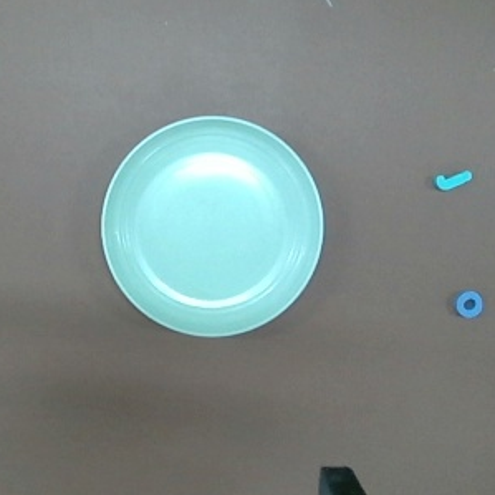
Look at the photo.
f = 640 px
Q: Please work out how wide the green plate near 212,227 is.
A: 198 mm.
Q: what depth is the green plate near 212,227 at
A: 594 mm.
